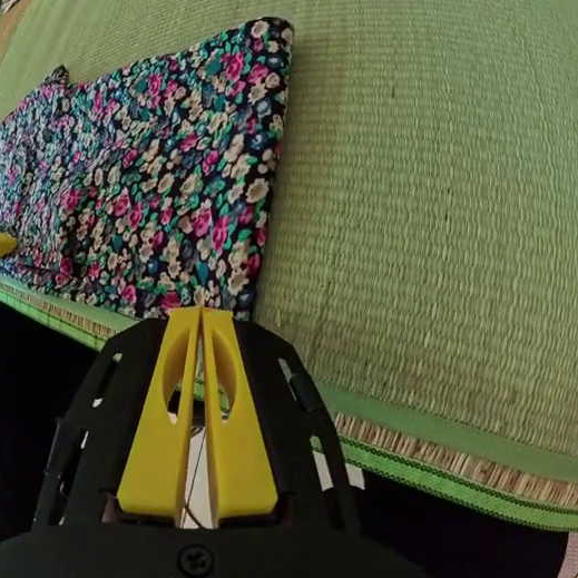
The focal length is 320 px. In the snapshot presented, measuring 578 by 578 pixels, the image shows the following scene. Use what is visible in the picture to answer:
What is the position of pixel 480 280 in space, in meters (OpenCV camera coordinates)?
(0.098, -0.006, 0.149)

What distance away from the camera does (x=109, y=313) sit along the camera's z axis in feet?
0.68

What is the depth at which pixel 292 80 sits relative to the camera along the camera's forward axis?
191 mm

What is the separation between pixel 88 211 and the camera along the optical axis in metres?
0.22

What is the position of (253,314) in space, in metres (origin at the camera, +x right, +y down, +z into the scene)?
(-0.020, 0.015, 0.182)

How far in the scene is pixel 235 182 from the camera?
17.5 centimetres

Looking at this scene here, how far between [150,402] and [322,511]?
5.0 centimetres

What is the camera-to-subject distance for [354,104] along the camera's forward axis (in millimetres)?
178

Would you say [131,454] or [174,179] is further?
[174,179]

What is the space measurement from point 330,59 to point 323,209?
0.11 m

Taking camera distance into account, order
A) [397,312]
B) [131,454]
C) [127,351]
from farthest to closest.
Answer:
[397,312] > [127,351] > [131,454]

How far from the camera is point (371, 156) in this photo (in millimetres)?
172

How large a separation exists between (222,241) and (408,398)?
0.13m

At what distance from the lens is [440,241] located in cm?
15.7

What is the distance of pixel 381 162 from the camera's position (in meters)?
0.17

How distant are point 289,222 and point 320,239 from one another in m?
0.02

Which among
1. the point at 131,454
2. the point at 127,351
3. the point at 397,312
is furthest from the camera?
the point at 397,312

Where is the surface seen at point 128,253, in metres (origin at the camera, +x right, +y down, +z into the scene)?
(-0.111, -0.027, 0.202)

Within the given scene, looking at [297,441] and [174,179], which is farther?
[174,179]

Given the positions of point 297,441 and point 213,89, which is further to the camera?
point 213,89

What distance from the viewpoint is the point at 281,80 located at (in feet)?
0.56

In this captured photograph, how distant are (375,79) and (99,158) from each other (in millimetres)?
219

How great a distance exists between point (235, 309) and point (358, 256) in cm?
7.2
